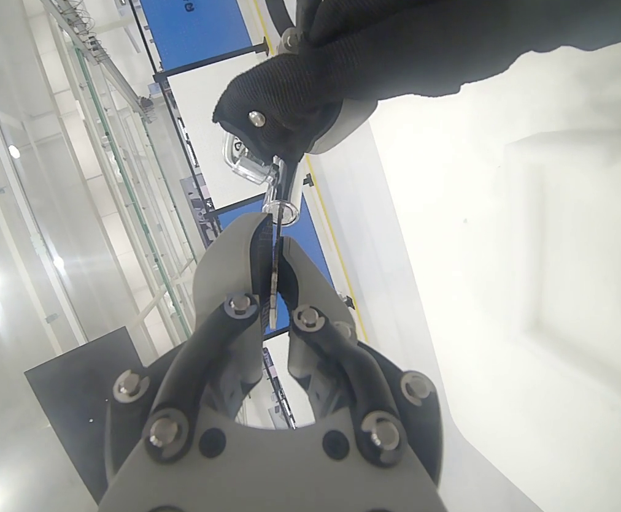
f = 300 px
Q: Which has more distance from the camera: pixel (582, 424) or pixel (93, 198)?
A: pixel (93, 198)
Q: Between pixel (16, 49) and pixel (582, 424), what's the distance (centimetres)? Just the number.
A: 668
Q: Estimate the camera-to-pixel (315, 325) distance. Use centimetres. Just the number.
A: 9
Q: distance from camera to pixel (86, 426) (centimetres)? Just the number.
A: 289
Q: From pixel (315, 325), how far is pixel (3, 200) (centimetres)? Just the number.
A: 521
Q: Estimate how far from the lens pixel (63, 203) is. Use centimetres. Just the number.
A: 406
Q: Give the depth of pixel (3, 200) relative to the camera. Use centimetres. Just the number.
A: 327
